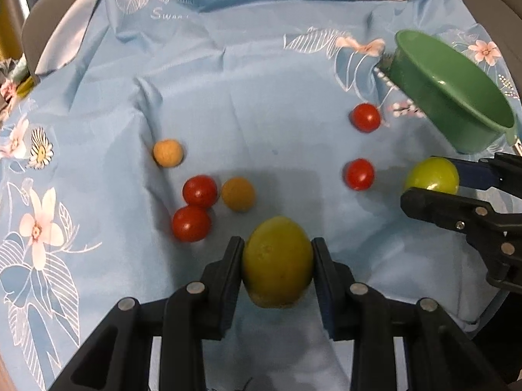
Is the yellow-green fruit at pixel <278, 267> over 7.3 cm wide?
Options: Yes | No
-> No
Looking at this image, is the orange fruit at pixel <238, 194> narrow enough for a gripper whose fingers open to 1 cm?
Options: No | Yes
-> No
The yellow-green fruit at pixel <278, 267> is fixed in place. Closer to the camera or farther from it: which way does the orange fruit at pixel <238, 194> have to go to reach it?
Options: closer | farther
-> closer
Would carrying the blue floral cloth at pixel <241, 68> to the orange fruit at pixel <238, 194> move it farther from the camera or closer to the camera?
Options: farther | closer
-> closer
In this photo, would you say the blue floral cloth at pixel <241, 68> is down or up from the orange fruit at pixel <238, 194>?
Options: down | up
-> up
